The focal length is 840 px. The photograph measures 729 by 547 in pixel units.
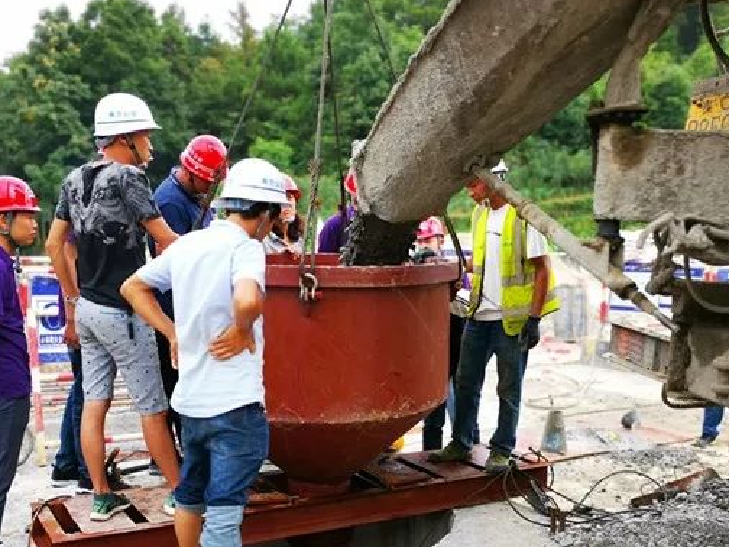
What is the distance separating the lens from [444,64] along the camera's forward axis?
10.7ft

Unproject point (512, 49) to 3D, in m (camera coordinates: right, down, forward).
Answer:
(0.52, -0.79, 2.97)

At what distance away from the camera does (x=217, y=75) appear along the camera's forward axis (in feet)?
146

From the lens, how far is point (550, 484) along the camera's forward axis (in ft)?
17.3

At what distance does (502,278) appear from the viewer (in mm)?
5143

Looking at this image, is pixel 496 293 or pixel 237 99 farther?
pixel 237 99

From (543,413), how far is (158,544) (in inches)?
204

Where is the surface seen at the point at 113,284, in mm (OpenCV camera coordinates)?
(-1211, 52, 4032)

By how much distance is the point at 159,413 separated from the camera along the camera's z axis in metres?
3.99

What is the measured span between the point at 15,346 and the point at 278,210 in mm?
1555

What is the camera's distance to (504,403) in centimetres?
505

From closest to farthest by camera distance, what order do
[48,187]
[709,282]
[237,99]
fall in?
[709,282], [48,187], [237,99]

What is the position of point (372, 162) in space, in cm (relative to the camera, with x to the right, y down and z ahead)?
(4, -51, 386)

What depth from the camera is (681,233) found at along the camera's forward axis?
2685 mm

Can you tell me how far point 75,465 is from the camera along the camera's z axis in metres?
5.24

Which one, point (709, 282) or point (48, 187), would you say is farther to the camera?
point (48, 187)

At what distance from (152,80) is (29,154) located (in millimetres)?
7290

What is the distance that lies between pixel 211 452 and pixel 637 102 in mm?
2073

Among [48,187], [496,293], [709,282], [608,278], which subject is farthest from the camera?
[48,187]

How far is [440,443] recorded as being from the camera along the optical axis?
567 centimetres

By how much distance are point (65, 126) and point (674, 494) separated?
3511 centimetres

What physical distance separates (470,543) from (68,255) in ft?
8.85

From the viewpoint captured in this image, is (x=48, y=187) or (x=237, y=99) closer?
(x=48, y=187)
